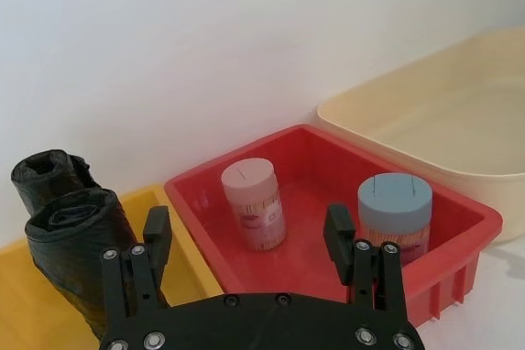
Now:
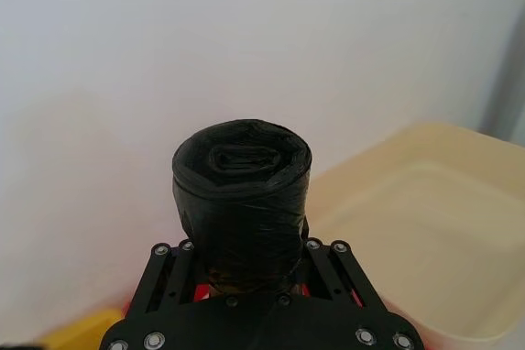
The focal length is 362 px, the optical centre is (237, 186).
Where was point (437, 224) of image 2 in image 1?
[505, 135]
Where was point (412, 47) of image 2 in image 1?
out of view
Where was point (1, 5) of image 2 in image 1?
out of view
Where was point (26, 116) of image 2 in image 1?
[73, 4]
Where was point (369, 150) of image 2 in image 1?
[420, 68]
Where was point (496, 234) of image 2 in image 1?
out of view
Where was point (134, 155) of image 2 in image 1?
[163, 46]
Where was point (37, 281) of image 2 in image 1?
[92, 148]
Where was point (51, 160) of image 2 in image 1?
[95, 43]
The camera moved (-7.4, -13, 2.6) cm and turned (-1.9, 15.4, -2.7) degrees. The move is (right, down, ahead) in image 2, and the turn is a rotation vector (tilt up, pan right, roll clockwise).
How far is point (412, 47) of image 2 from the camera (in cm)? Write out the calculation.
Match in image 1: out of view, so can't triangulate
Depth by eye: about 51.3 cm
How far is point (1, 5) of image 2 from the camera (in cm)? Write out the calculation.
Match in image 1: out of view, so can't triangulate
Depth by eye: about 20.0 cm
